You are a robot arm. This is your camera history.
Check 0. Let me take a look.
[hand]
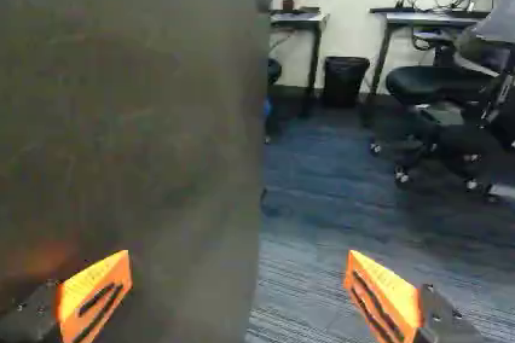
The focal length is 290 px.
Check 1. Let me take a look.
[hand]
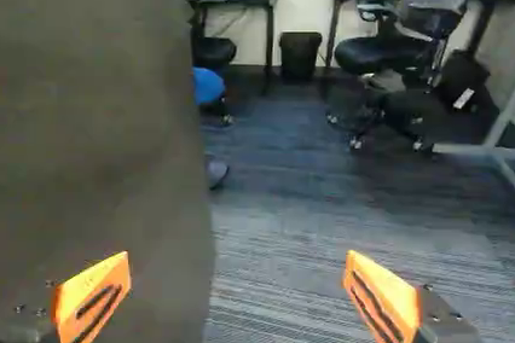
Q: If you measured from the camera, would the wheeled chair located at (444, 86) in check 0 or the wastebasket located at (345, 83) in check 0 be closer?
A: the wheeled chair
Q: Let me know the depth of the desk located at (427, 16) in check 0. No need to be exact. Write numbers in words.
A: seven feet
